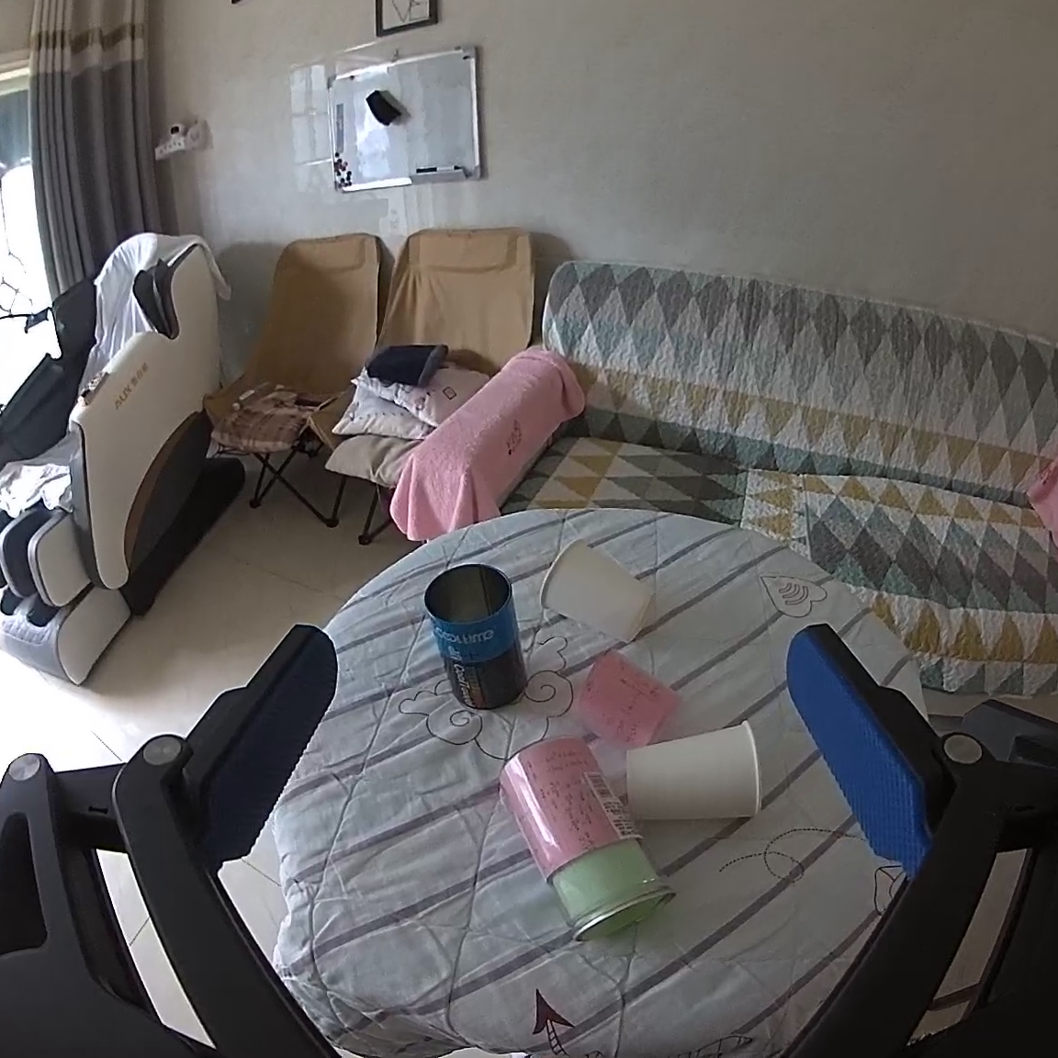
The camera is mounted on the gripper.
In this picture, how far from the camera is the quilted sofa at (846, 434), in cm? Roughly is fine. I'd say 131 centimeters.
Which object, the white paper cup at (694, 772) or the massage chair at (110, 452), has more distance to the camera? Farther: the massage chair
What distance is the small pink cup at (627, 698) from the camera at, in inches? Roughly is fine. It's about 15 inches away.
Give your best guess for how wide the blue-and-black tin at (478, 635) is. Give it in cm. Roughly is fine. Maybe 6 centimeters.
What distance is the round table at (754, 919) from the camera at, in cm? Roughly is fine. Depth: 26 centimeters.
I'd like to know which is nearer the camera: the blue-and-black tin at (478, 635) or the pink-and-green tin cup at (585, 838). I'd say the pink-and-green tin cup.
